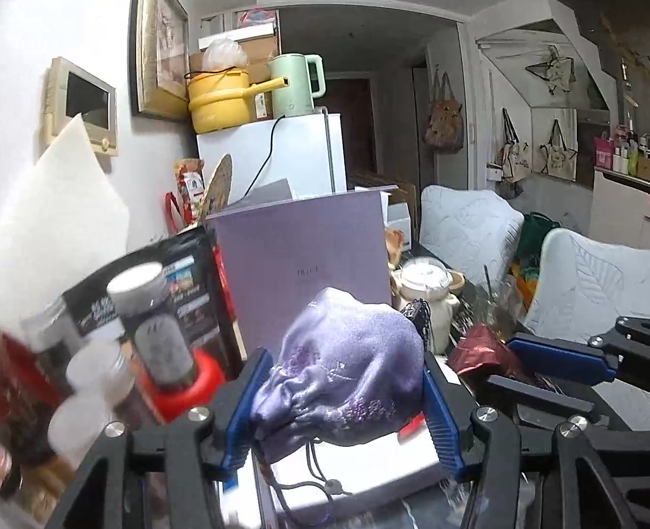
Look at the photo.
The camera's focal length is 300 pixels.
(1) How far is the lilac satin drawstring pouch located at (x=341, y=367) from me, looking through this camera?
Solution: 8.6 centimetres
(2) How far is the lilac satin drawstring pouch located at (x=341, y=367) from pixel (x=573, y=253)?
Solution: 57.7 centimetres
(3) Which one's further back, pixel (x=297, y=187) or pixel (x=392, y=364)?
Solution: Pixel (x=297, y=187)
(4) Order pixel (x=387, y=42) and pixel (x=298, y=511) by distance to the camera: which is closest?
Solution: Pixel (x=298, y=511)
